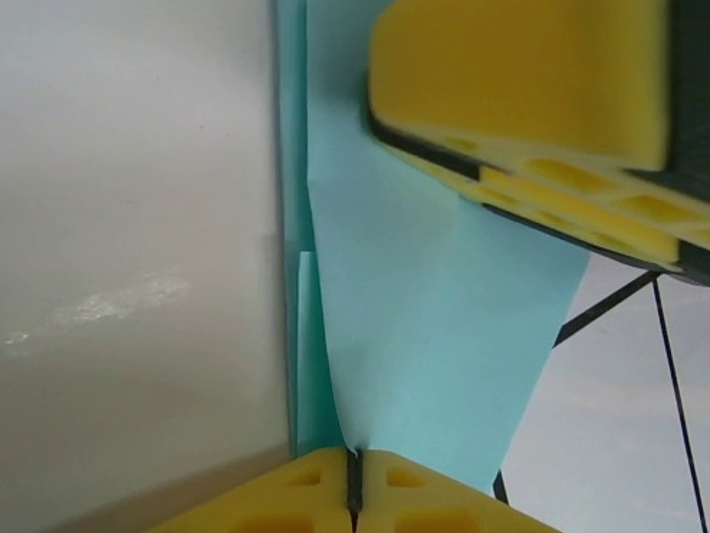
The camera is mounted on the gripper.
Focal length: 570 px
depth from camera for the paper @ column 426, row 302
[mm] 114 millimeters
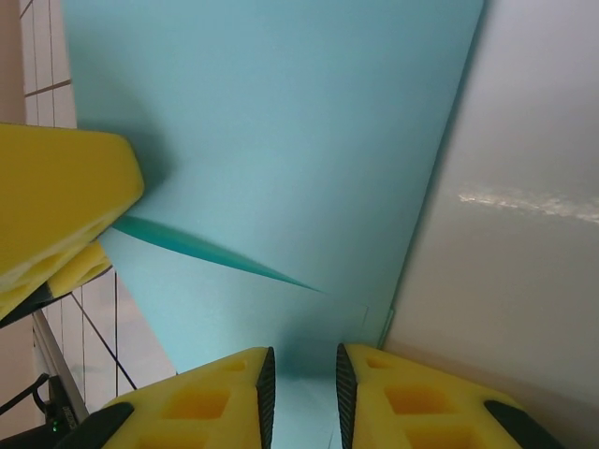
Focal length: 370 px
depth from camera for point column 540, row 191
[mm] 64 millimeters
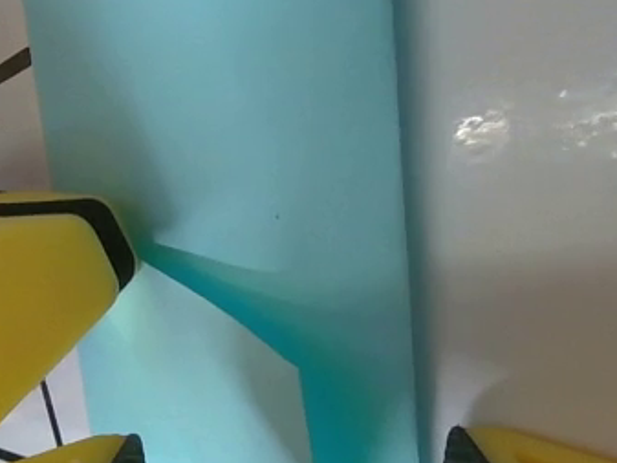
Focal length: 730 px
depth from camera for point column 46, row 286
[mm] 102 millimeters
